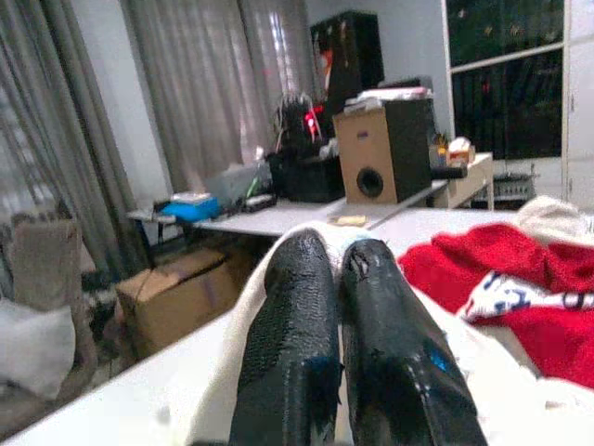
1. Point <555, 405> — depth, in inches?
Around 12.9 in.
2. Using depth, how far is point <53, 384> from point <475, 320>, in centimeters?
Around 114.8 cm.
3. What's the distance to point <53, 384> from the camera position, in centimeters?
Around 108.3 cm.
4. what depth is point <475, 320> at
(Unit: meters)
Around 0.517 m.
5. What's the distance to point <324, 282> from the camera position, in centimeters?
Around 7.2 cm.
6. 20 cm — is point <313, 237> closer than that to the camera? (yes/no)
Yes.
